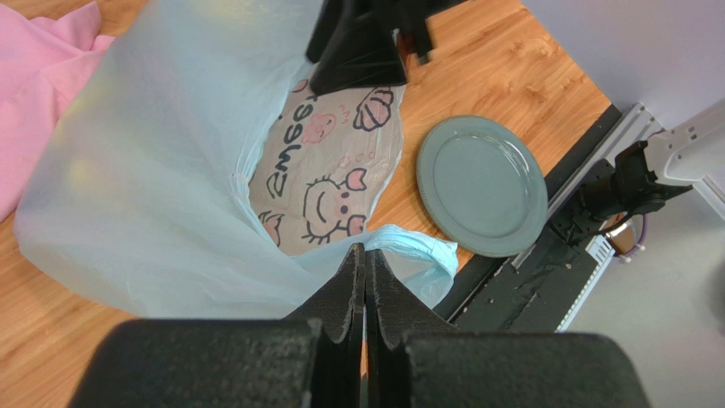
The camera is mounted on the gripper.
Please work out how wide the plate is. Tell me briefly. Something like 219mm.
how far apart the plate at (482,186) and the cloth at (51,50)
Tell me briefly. Roughly 558mm in a straight line.
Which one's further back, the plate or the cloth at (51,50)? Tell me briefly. Probably the plate.
